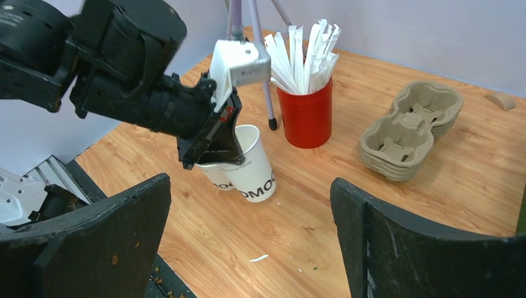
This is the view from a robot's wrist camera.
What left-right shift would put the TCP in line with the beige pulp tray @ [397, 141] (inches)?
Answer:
10.3 inches to the right to line up with the beige pulp tray @ [397, 141].
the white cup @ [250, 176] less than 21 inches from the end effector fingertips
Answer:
Yes.
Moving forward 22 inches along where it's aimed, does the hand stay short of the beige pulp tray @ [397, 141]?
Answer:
No.
